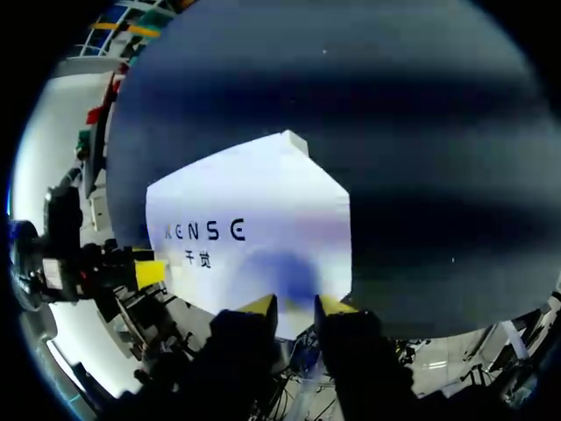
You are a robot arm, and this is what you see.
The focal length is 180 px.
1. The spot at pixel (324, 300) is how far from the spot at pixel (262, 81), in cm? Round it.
20
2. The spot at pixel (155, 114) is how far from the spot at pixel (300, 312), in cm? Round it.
36
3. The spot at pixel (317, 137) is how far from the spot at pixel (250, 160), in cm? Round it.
6
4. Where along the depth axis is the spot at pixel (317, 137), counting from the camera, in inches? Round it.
5
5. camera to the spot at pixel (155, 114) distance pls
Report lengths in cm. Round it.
21
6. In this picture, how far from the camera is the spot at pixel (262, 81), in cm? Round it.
14
